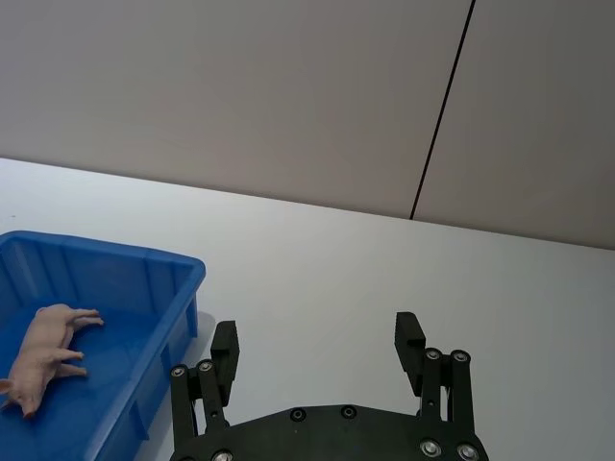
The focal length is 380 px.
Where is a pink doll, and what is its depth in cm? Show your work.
Pixel: (43, 356)
Edges: (23, 415), (79, 309)
Span in pixels = √((79 - 23)² + (415 - 309)²) = 120 px
True span ≈ 8.5 cm
Distance = focal length × true span / span in pixels = 380 × 8.5 / 120 = 26.9 cm
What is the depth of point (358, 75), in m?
0.460
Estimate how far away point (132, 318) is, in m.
0.348
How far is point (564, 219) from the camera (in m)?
0.525
